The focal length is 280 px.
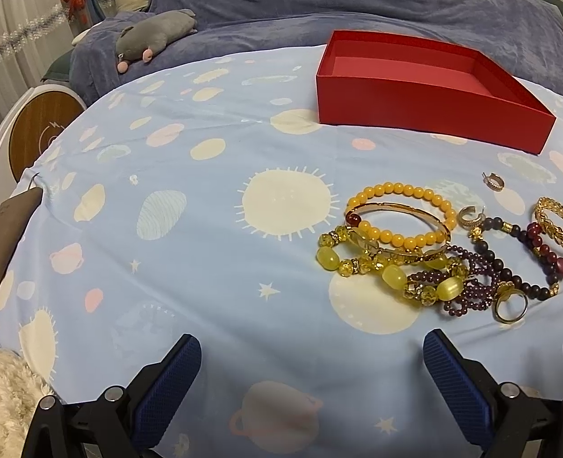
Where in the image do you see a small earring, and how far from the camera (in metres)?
(491,182), 0.172 metres

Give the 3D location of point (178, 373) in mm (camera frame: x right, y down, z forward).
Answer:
(-42, 55, 92)

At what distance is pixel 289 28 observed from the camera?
31.65 inches

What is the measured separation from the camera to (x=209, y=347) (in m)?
0.128

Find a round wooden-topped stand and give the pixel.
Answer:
[43, 127]

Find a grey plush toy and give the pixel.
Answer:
(152, 36)

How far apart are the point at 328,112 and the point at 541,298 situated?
0.220 meters

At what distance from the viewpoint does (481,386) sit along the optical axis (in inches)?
2.26

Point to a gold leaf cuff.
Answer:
(561, 226)

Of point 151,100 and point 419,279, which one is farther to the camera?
point 151,100

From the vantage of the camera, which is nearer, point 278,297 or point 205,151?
point 278,297

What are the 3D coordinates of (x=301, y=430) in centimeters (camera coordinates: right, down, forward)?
(0.7, 8.6, 9.6)

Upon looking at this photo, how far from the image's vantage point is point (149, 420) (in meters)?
0.063

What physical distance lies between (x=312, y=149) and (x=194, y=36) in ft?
3.687

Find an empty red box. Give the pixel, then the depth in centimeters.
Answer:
(422, 91), 19.0 centimeters

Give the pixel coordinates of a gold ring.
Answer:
(509, 307)

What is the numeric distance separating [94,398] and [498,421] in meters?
0.190

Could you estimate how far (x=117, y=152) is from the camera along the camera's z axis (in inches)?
11.10

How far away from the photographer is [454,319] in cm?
11.6

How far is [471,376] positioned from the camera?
0.208 ft

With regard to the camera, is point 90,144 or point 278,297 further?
point 90,144

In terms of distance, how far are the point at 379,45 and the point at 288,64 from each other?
147 mm

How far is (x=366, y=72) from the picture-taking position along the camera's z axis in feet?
1.069
